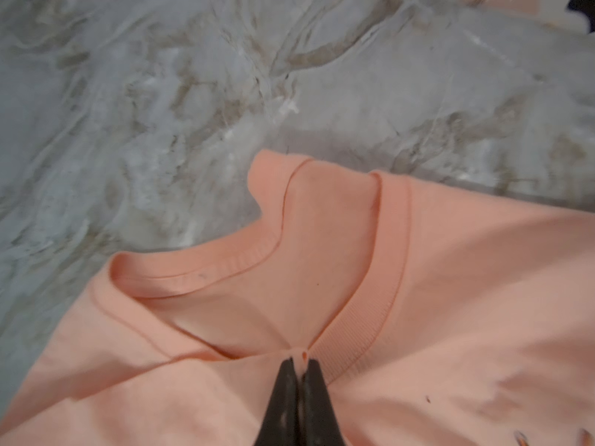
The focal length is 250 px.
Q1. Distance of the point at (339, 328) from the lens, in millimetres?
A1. 127

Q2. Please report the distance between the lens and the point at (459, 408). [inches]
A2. 4.6

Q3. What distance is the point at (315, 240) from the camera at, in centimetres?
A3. 13.8

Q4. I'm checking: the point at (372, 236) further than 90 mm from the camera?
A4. yes

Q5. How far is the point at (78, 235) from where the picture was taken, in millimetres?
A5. 157

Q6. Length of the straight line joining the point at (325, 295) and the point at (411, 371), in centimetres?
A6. 5.4

